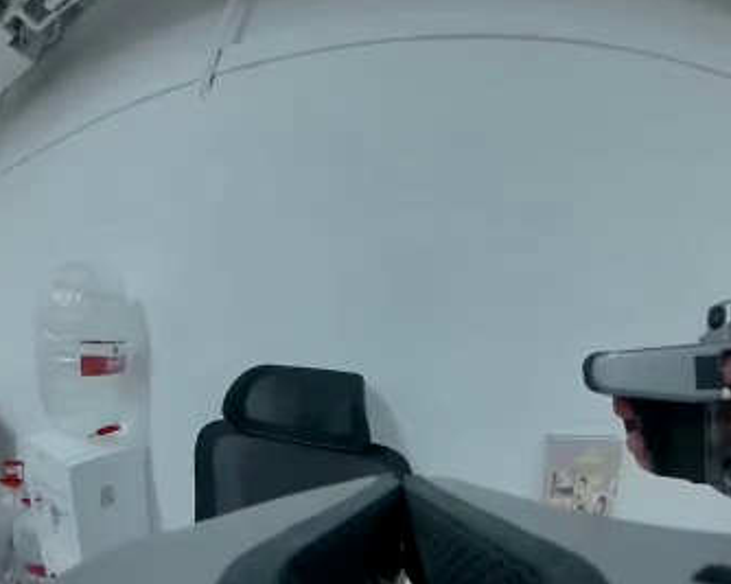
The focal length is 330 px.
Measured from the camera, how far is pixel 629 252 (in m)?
0.668

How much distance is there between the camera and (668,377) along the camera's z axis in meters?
0.122

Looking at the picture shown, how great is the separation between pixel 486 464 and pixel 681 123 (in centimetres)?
110.4

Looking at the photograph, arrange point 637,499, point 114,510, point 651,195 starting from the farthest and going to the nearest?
point 114,510 → point 651,195 → point 637,499

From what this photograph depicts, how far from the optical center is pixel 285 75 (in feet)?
3.345

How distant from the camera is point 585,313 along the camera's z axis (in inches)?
26.79

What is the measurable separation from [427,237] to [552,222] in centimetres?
31.4

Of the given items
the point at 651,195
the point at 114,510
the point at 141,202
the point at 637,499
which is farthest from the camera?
the point at 141,202

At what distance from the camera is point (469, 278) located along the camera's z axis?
2.514 ft

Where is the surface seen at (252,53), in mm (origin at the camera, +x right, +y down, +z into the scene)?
(-437, -899, 1086)

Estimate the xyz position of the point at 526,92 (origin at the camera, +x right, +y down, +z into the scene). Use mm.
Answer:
(440, -570, 793)

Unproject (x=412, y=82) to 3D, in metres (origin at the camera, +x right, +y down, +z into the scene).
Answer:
(0.129, -0.626, 0.888)

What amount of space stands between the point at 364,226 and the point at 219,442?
66.9cm

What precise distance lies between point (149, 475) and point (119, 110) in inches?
61.41

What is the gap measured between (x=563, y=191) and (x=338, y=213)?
590 mm

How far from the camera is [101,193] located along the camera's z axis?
1203mm

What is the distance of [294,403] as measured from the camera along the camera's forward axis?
748mm

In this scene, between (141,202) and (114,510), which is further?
(141,202)

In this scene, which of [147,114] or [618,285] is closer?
[618,285]

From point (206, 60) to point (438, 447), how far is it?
1.617m

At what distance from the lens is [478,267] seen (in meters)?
0.765

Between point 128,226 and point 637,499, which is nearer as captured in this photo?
point 637,499

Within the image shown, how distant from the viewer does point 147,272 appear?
1048mm
